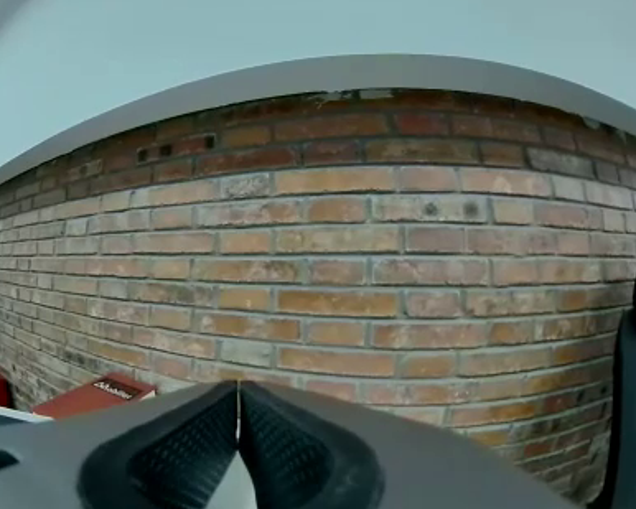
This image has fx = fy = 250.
estimated depth of the spot at (208, 178): 474 mm
closest to lens, the spot at (172, 364) or the spot at (170, 58): the spot at (170, 58)
the spot at (295, 249) camera depth: 468 mm
the spot at (206, 354) camera distance: 468 mm
